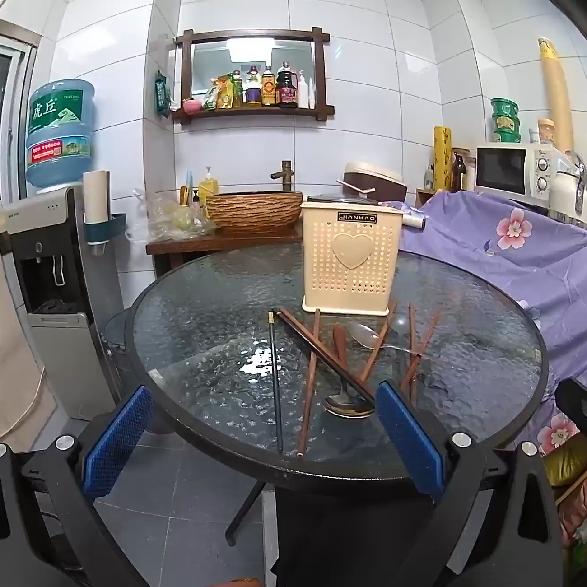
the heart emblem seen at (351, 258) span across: 5.2 cm.
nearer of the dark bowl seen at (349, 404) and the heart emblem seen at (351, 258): The dark bowl.
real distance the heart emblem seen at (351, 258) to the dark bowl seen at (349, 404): 20.2 cm.
